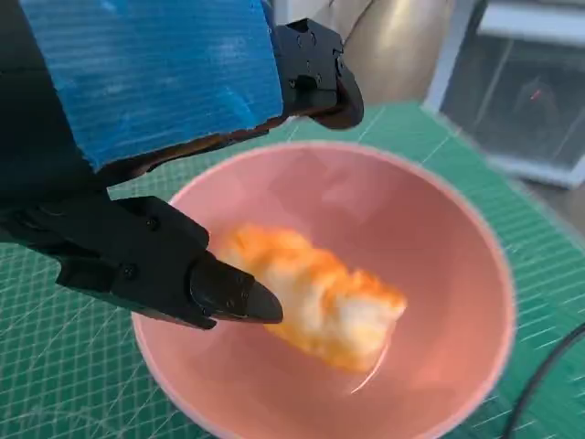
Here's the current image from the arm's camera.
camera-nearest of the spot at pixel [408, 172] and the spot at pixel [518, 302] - The spot at pixel [408, 172]
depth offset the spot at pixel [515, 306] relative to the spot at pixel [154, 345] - 122 mm
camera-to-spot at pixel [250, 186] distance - 242 mm
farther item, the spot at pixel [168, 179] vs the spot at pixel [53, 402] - The spot at pixel [168, 179]
